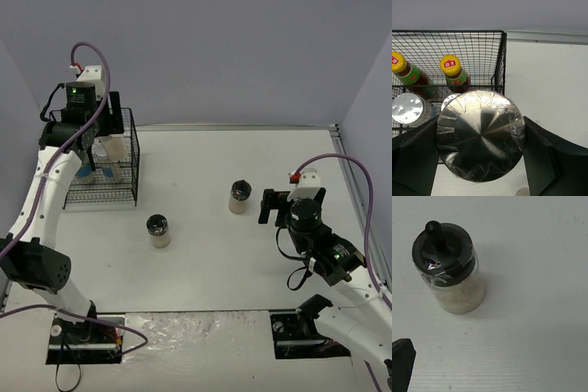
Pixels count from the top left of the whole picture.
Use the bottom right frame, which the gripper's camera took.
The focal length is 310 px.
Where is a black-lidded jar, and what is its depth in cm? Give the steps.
Position in the image: (446, 272)
Edges: (421, 276), (477, 257)
Apparent size = √((477 − 421)² + (276 − 257)²) = 59 px
Real size ≈ 5.8 cm
Depth = focal length × real size / apparent size = 310 × 5.8 / 59 = 30.5 cm
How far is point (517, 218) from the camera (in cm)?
44.2
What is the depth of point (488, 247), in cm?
42.7
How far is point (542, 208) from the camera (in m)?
0.446
